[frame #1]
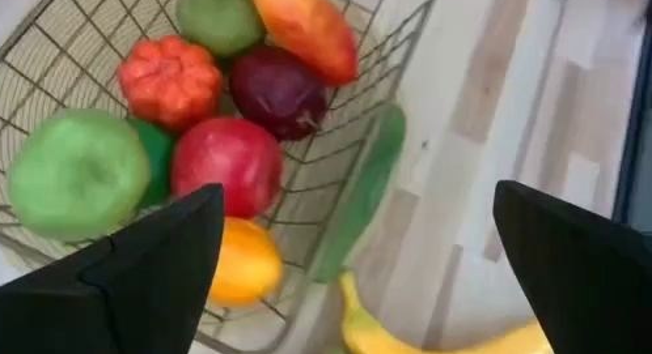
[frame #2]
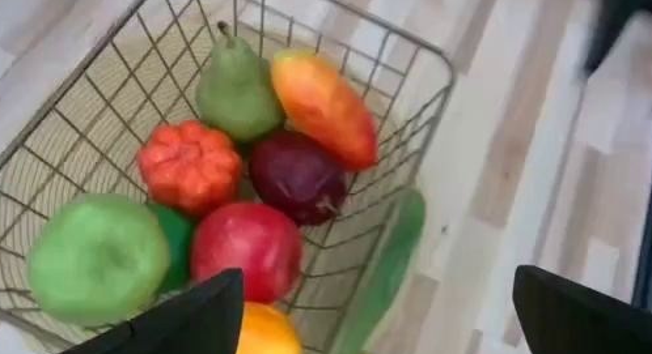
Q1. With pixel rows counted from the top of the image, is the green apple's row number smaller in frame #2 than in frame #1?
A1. no

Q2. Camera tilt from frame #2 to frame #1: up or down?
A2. down

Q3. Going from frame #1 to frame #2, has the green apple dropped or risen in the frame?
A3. dropped

